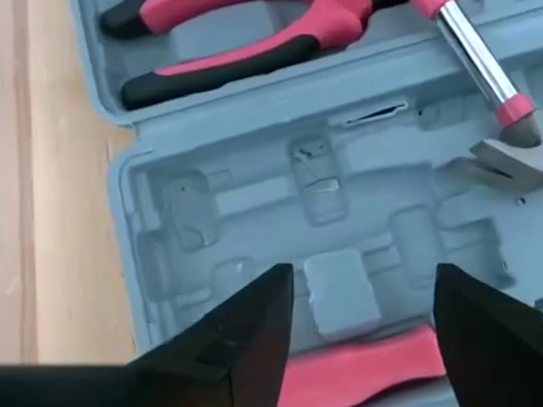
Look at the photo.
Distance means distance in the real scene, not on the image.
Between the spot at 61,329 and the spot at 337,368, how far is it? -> ~11.6 centimeters
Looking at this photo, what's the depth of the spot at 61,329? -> ~18.2 centimeters
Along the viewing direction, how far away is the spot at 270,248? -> ~17.0 centimeters
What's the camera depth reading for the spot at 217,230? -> ~17.6 centimeters
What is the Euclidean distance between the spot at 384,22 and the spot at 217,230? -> ~10.7 centimeters
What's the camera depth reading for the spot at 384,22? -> ~16.2 centimeters
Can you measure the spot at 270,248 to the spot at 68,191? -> ~9.4 centimeters
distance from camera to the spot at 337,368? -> ~14.2 centimeters
